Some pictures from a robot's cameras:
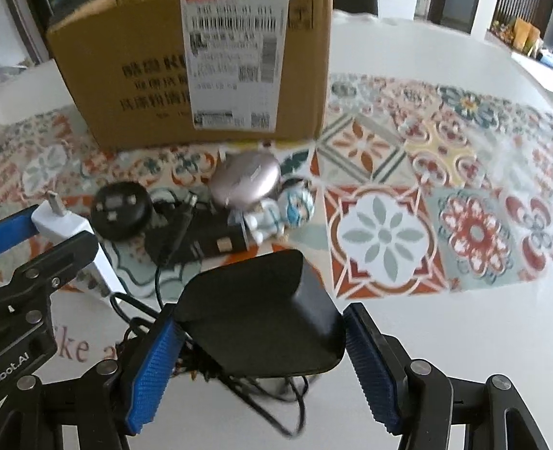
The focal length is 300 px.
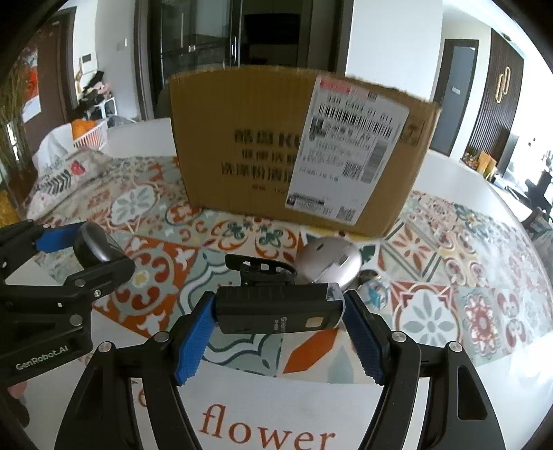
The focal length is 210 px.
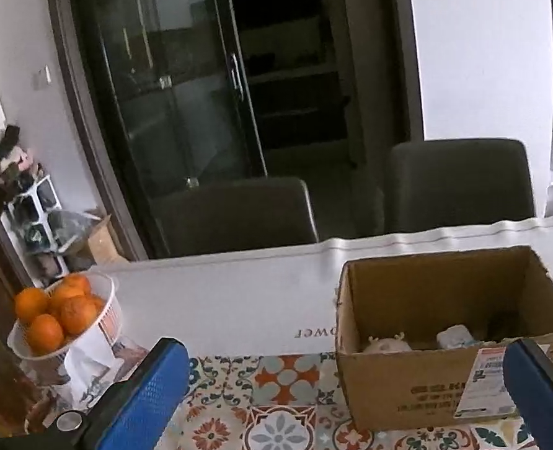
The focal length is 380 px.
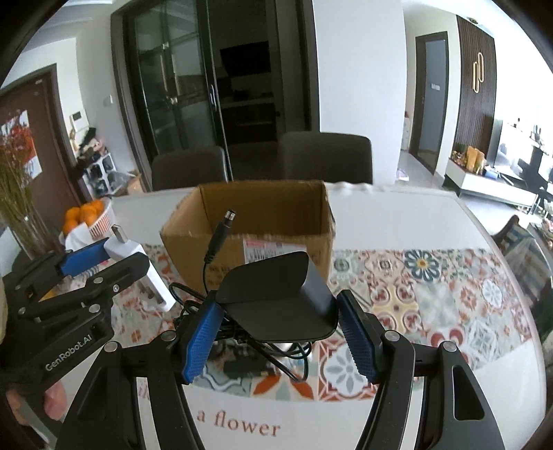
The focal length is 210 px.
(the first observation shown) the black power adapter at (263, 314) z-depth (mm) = 91
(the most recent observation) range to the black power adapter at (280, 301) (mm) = 91
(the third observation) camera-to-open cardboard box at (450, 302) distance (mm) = 451
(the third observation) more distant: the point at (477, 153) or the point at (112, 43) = point at (112, 43)
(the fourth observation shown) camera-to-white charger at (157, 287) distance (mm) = 157
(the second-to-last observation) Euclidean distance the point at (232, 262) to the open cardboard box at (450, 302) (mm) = 481
